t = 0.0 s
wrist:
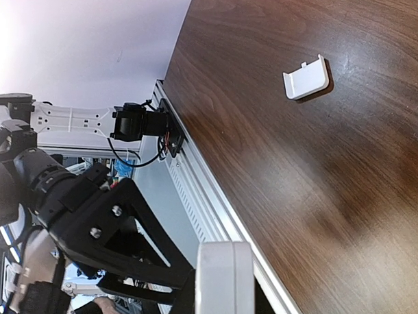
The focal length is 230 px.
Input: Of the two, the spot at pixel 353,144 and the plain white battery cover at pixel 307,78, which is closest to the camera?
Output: the spot at pixel 353,144
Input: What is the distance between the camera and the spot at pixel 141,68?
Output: 669mm
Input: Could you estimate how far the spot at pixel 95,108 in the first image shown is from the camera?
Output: 686mm
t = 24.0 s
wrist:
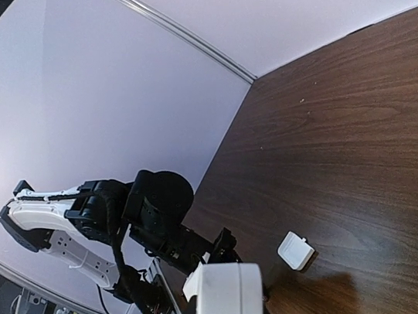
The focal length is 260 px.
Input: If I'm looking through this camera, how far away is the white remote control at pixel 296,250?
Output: 326mm
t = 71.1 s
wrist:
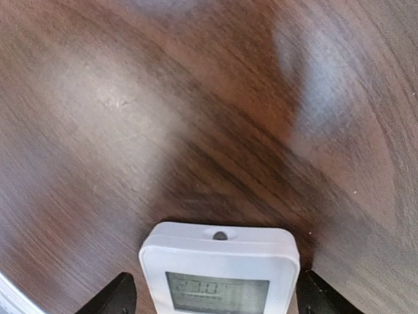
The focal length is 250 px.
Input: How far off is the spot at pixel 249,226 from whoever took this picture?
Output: 84mm
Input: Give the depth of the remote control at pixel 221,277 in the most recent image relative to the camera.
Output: 75mm
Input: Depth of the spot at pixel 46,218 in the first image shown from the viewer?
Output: 119mm
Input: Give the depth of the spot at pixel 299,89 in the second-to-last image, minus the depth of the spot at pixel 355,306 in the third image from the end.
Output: 399mm
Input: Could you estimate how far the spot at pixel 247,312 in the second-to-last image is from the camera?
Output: 60mm
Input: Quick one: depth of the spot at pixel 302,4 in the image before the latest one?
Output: 518mm
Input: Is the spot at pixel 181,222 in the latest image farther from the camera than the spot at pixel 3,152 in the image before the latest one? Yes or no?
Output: no
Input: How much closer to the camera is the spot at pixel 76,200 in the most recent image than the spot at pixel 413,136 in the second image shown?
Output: 152mm
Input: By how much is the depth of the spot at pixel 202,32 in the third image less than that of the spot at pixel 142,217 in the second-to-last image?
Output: 231mm
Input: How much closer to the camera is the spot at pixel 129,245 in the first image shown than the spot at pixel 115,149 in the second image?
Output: 604mm
